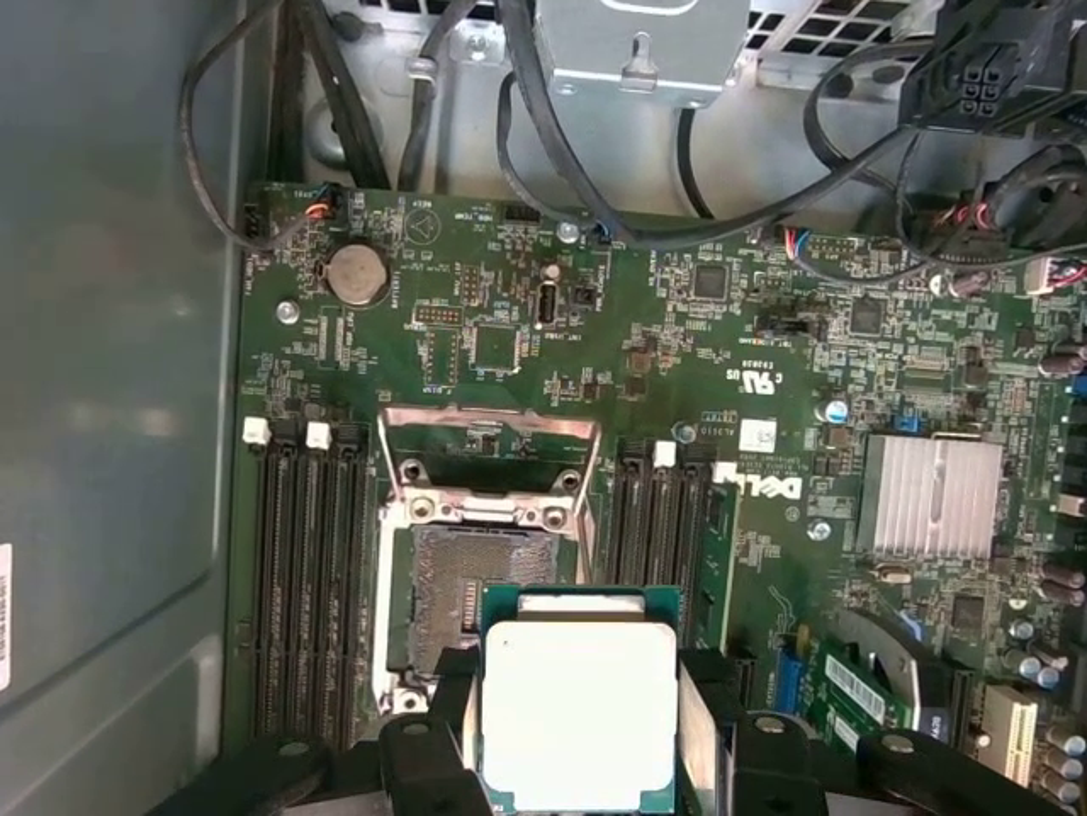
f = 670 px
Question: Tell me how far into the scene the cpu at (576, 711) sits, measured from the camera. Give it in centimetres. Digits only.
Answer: 14.4

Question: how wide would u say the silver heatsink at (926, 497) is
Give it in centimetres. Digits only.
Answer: 4.7

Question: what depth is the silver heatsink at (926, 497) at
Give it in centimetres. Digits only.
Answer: 23.9

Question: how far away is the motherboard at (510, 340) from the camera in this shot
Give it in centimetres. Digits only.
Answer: 24.0

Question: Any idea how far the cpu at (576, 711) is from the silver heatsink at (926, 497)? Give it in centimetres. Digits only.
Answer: 16.5

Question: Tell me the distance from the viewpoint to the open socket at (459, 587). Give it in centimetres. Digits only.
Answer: 24.1

